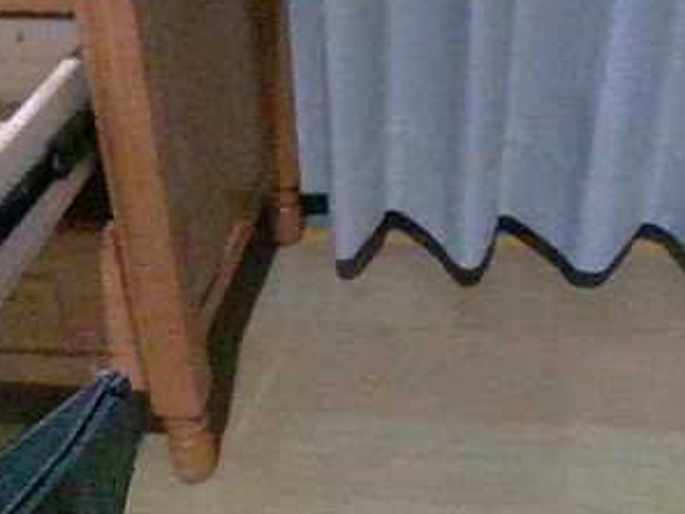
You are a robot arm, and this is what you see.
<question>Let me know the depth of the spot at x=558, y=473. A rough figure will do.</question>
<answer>31 inches</answer>
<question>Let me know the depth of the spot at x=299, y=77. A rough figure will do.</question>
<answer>38 inches</answer>
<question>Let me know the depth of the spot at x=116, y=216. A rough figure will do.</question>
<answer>24 inches</answer>
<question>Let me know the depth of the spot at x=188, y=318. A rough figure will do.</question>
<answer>27 inches</answer>
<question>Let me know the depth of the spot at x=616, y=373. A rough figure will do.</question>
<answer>35 inches</answer>
